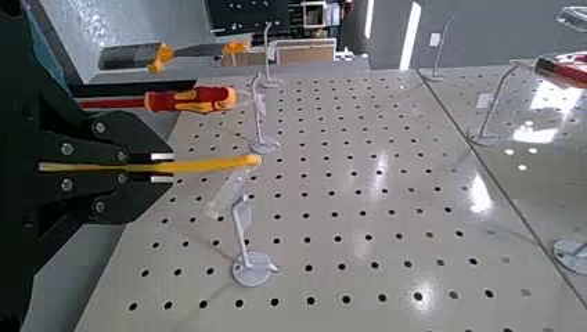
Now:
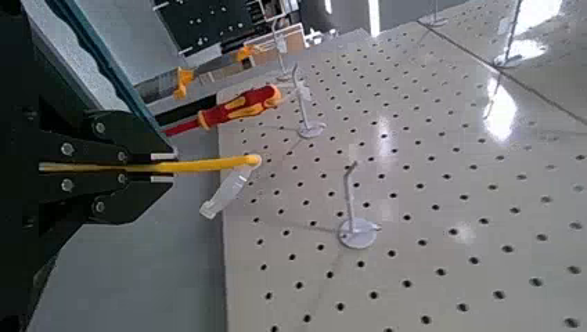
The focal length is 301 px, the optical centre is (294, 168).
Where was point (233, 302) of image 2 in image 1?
[96, 301]
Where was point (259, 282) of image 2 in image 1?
[132, 289]
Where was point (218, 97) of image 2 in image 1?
[196, 84]
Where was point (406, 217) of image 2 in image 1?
[307, 267]
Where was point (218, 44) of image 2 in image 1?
[250, 34]
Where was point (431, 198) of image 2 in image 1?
[342, 255]
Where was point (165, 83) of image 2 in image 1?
[143, 54]
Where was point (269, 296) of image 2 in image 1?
[133, 307]
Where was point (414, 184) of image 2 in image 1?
[333, 235]
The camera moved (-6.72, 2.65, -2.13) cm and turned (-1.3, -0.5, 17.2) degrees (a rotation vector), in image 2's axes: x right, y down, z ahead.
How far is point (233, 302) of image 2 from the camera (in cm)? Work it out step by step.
Same point in image 1: (96, 301)
Lens distortion: small
With the camera's turn undone = (96, 301) rotated by (1.3, 0.5, -17.2) degrees = (148, 343)
Parallax in x = 148 - 233 = -85 px
Pixels from centre = 148 - 294 = -146 px
Depth = (focal length × move right - pixels from centre × move ahead) / parallax = (301 × (-6.72) - (-146) × (-2.13)) / (-85) = (-2022.72 - 310.98) / (-85) = -2333.7 / (-85) = 27.5 cm
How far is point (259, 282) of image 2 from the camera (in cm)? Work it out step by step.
Same point in image 1: (132, 289)
Lens distortion: small
With the camera's turn undone = (132, 289) rotated by (1.3, 0.5, -17.2) degrees = (178, 322)
Parallax in x = 178 - 259 = -81 px
Pixels from centre = 178 - 294 = -116 px
Depth = (focal length × move right - pixels from centre × move ahead) / parallax = (301 × (-6.72) - (-116) × (-2.13)) / (-81) = (-2022.72 - 247.08) / (-81) = -2269.8 / (-81) = 28.0 cm
